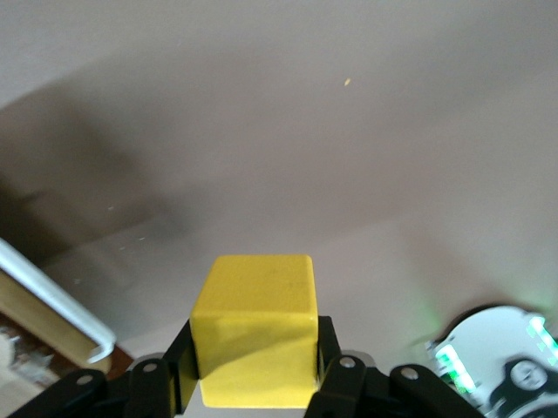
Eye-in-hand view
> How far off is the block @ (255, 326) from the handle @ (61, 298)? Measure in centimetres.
25.8
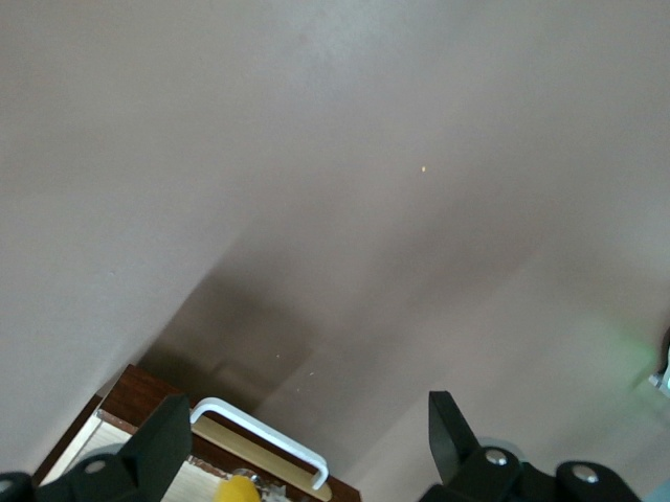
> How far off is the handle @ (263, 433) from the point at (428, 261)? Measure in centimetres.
28.8
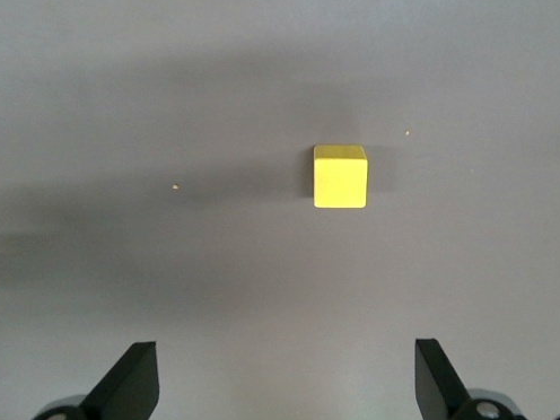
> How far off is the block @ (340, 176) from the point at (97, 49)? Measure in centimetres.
25.9
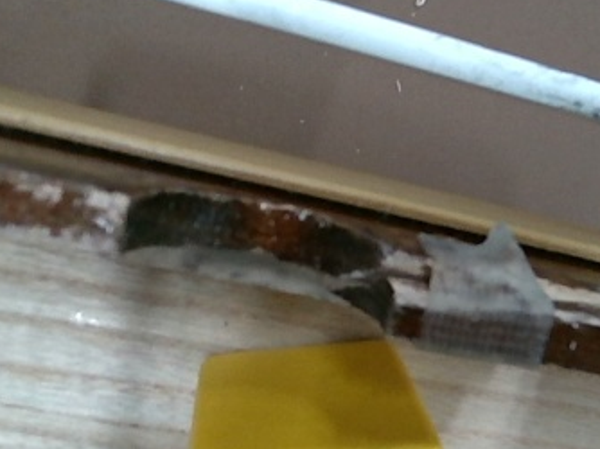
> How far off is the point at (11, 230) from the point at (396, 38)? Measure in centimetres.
7.3
